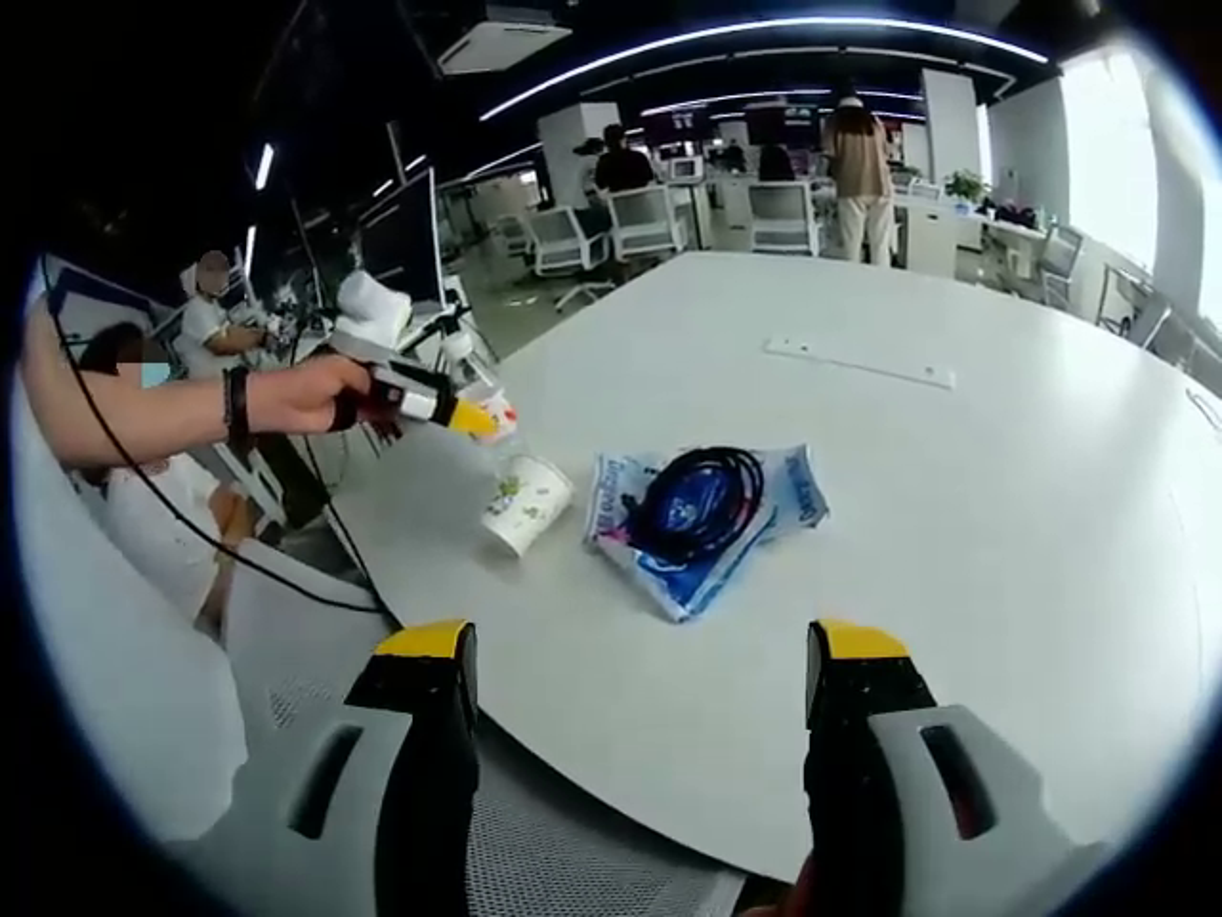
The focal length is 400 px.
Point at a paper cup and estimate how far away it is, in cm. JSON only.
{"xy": [531, 491], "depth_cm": 34.5}
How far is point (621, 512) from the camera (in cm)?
36.4
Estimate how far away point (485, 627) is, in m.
0.298
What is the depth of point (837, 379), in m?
0.477
